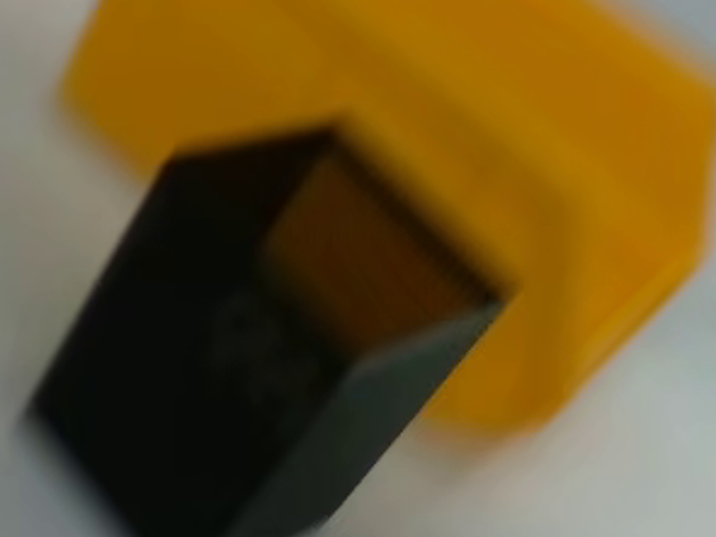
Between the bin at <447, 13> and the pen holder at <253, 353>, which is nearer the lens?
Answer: The closer one is the pen holder.
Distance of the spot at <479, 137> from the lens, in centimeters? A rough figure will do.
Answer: Its depth is about 45cm.
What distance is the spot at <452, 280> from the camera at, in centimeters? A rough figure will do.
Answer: The depth is 41cm.
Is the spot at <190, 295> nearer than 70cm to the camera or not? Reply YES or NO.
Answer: YES.
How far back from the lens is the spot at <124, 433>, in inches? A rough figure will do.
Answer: It's about 16in away.
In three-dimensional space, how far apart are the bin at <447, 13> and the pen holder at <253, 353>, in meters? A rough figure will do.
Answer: Just about 0.26m.
